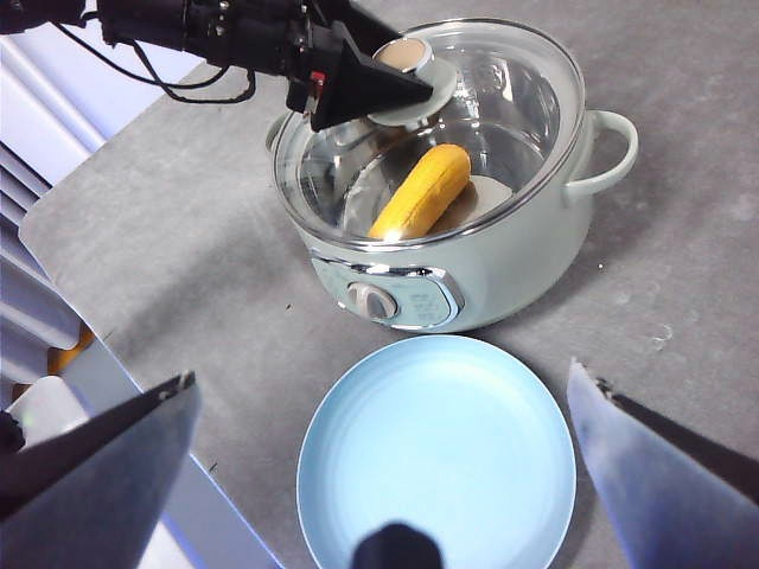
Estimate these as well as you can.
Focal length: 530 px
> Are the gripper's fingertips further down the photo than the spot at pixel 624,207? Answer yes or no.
Yes
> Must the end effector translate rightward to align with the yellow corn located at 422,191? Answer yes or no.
Yes
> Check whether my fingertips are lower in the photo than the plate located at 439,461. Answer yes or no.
No
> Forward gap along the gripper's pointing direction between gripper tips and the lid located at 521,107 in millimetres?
355 mm
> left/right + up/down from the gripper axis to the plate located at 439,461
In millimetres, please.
Right by 37 mm, then down by 193 mm
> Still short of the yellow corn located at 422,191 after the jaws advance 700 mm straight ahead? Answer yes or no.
No
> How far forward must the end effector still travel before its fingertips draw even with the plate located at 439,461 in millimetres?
204 mm
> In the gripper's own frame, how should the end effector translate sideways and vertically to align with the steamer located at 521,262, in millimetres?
Right by 94 mm, then down by 51 mm
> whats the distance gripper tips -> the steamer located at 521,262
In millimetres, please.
263 mm
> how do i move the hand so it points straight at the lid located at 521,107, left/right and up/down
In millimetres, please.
Right by 111 mm, then up by 47 mm
